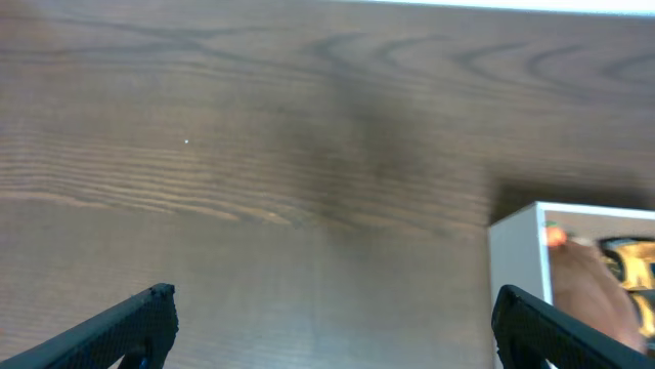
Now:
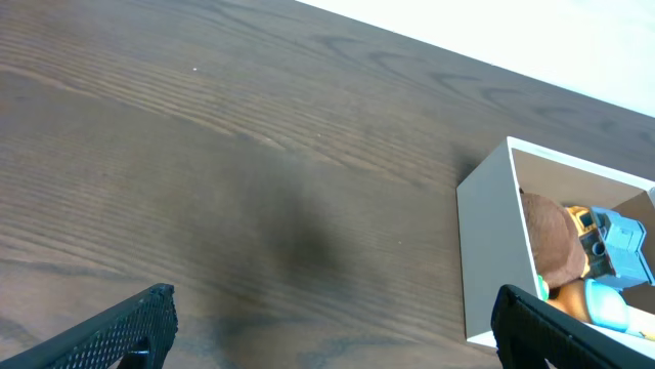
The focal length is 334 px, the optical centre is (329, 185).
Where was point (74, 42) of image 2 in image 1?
[71, 143]
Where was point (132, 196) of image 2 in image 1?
hidden
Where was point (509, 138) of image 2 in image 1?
[539, 202]
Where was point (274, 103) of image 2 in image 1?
[273, 162]
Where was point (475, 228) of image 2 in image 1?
hidden
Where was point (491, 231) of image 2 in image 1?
hidden
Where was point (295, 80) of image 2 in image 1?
[291, 122]
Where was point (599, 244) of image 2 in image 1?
out of view
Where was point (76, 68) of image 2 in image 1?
[80, 175]
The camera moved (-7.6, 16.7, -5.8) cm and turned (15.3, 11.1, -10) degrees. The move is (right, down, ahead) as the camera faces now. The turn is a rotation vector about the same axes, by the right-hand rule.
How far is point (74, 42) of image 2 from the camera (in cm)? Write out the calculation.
Match in image 1: (71, 143)
Lens distortion: small
Corrected for the turn = (71, 143) rotated by (-15.3, -11.1, 10) degrees = (-39, 175)
Disparity in y = 175 - 42 = 133 px
Pixels from centre = 175 - 185 = -10 px
Depth = (focal length * move down - pixels from centre * move ahead) / disparity = (334 * 16.7 - (-10) * (-5.8)) / 133 = (5577.8 - 58) / 133 = 5519.8 / 133 = 41.5 cm
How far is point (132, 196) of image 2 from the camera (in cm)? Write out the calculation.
Match in image 1: hidden, so can't triangulate
Depth by eye ~ 32.2 cm
